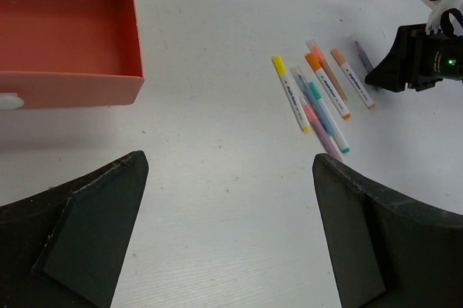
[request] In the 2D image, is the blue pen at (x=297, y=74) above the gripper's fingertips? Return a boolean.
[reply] True
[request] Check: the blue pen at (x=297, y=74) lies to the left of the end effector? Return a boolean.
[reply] False
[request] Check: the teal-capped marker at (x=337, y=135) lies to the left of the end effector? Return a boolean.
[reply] False
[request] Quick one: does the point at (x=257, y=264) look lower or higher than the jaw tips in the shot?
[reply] Lower
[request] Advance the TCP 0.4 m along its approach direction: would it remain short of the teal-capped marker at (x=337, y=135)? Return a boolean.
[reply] False
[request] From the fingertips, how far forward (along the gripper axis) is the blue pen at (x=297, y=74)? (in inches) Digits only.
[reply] 11
